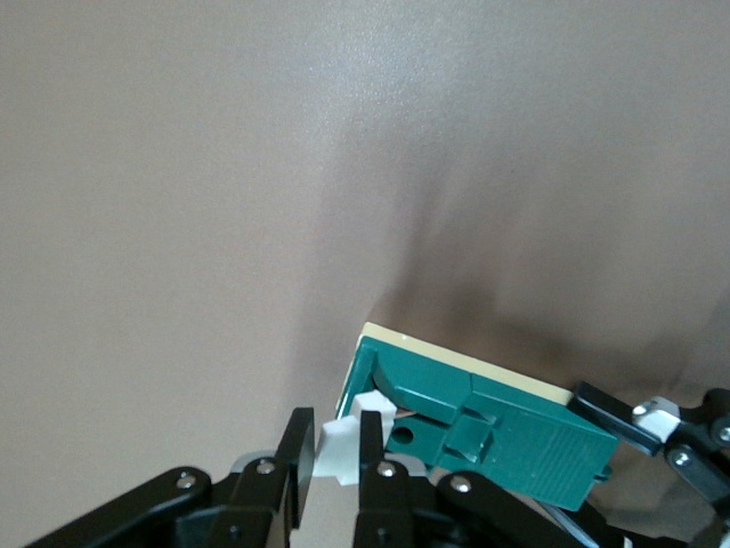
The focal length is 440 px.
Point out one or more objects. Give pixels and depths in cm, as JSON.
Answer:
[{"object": "switch", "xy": [469, 434], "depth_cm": 18.9}, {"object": "white lever", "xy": [342, 438], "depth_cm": 15.4}]

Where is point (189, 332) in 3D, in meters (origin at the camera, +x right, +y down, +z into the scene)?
(-0.093, 0.030, 0.230)

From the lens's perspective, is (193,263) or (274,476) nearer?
(274,476)

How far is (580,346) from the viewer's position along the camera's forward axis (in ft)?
0.669

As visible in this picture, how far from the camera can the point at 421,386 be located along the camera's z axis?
0.586ft

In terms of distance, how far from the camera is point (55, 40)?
0.199m

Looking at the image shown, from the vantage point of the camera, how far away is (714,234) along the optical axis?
0.601ft

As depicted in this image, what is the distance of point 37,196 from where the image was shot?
0.727ft

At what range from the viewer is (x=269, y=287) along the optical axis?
21.7 centimetres

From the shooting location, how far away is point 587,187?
0.185 meters

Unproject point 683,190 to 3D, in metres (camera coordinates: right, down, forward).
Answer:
(0.130, -0.035, 0.180)

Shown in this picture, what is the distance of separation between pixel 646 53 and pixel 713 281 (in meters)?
0.100

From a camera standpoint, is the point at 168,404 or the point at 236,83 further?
the point at 168,404

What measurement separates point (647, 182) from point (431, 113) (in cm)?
9.4

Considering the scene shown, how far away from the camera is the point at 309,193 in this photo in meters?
0.202

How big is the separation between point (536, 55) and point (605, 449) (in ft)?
0.541

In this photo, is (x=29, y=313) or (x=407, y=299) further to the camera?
(x=29, y=313)

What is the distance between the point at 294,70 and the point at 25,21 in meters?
0.127
